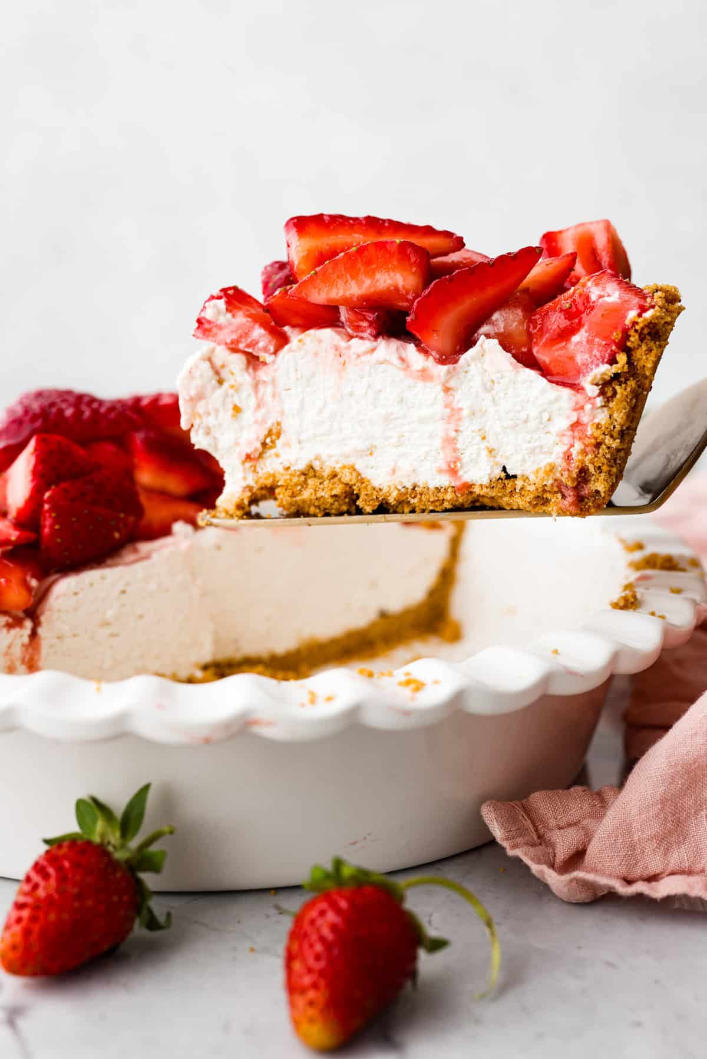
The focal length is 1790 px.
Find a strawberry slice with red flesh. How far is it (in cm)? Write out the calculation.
Position in the image: (351, 234)
Endpoints: (285, 238), (459, 236)
Size in the image = sqrt((459 - 285)^2 + (238 - 236)^2) = 174 px
Physical size: about 4.3 cm
Depth = focal length * physical size / size in the image = 1790 * 4.3 / 174 = 44.2 cm
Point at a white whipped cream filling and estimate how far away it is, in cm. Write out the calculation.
Position in the image: (379, 410)
Endpoints: (181, 404), (595, 420)
Size in the image = sqrt((595 - 181)^2 + (420 - 404)^2) = 414 px
Physical size: about 10.4 cm
Depth = focal length * physical size / size in the image = 1790 * 10.4 / 414 = 45.0 cm
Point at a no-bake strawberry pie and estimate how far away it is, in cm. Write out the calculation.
Position in the image: (424, 371)
Endpoints: (182, 392), (661, 349)
Size in the image = sqrt((661 - 182)^2 + (392 - 349)^2) = 481 px
Physical size: about 11.9 cm
Depth = focal length * physical size / size in the image = 1790 * 11.9 / 481 = 44.3 cm
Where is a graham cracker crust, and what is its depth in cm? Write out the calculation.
Position in the image: (511, 494)
Endpoints: (210, 515), (647, 396)
Size in the image = sqrt((647 - 210)^2 + (515 - 396)^2) = 453 px
Physical size: about 11.2 cm
Depth = focal length * physical size / size in the image = 1790 * 11.2 / 453 = 44.3 cm
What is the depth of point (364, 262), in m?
0.43
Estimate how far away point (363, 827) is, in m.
0.41
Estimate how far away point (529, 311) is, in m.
0.44
